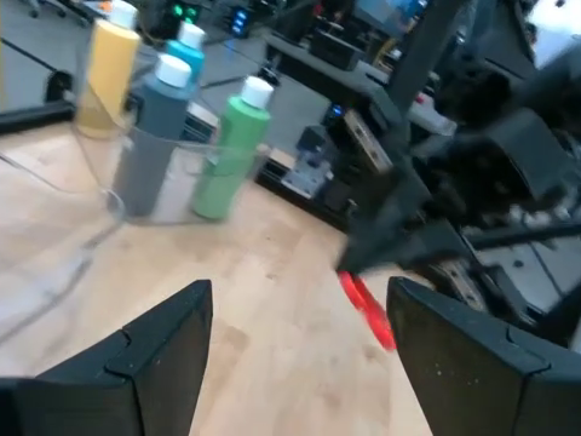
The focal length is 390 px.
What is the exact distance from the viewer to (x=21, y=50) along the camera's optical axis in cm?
257.4

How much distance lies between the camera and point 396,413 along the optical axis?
13.81 inches

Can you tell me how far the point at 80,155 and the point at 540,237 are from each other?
59.3cm

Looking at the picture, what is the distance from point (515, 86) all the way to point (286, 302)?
0.890 ft

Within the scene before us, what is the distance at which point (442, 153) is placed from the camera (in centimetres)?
27.7

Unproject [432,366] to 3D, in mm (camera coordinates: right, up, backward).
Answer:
(30, -32, -86)

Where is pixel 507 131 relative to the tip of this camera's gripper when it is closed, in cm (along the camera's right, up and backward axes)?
(12.6, 7.1, -13.1)

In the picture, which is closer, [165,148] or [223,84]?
[165,148]

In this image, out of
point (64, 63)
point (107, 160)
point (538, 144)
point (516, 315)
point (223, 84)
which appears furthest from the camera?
point (223, 84)

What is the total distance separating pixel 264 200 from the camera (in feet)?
1.86

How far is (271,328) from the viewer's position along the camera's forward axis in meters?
0.37

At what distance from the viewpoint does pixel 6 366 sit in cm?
23.0

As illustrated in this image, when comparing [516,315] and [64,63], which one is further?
[64,63]

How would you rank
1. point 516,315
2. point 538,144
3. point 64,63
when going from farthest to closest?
point 64,63
point 516,315
point 538,144

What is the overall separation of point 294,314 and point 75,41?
3679 mm

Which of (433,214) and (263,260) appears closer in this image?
(433,214)

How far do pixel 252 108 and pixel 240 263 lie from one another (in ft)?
0.54

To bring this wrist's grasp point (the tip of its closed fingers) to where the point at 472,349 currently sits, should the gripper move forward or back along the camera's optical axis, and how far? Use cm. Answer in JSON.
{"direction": "back", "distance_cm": 3.8}

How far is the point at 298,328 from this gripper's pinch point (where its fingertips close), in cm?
28.7

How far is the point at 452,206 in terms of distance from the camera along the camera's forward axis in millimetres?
269

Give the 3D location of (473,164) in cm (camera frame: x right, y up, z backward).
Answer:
(11.8, 3.5, -26.3)

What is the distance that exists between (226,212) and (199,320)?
1.261ft

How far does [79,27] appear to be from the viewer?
3.49m

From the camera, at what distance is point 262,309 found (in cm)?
38.1

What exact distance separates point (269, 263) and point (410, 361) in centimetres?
35.7

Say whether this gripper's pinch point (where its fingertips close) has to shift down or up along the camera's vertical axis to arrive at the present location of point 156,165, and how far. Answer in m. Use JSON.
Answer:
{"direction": "up", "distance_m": 0.070}

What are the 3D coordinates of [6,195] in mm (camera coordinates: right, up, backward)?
(-266, 21, -345)
